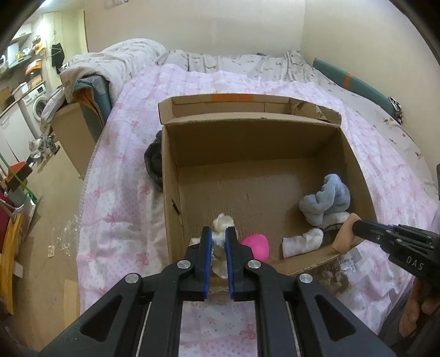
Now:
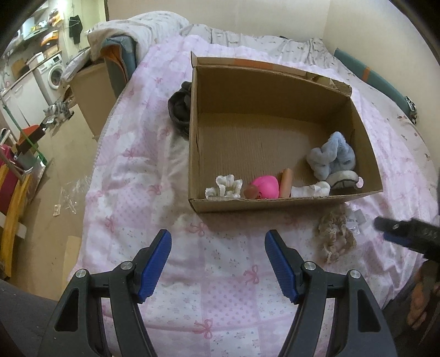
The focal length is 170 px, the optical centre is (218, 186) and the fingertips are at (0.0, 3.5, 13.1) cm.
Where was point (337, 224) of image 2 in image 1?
[331, 271]
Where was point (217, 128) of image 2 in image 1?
[198, 185]
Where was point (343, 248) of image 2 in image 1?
[338, 291]
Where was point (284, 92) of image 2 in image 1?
[268, 137]
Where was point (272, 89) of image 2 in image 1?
[254, 136]
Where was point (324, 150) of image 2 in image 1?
[320, 201]
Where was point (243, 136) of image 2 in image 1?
[227, 189]
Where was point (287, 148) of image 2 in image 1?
[276, 196]
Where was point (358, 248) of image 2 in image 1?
[354, 287]
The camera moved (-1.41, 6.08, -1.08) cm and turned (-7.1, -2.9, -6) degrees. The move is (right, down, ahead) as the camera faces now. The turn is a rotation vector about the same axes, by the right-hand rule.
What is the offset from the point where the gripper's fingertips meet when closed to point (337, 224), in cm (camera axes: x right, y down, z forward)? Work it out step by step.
Match in image 1: (331, 271)
Lens distortion: too large to triangulate
Depth ≈ 19.5 cm
Right of the camera ≈ 17.2 cm
Down from the camera ≈ 5.4 cm
From the fingertips = (right, down, depth) − fingertips = (17.2, 5.4, 19.5) − (0.0, 3.5, 13.1) = (17.2, 1.9, 6.4) cm
Between the fingers? no
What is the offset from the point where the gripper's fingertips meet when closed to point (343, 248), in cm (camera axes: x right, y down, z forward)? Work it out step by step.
Match in image 1: (338, 291)
Lens distortion: too large to triangulate
Depth ≈ 18.4 cm
Right of the camera ≈ 18.3 cm
Down from the camera ≈ 9.0 cm
From the fingertips = (right, down, depth) − fingertips = (18.3, 9.0, 18.4) − (0.0, 3.5, 13.1) = (18.3, 5.5, 5.3) cm
Between the fingers? no
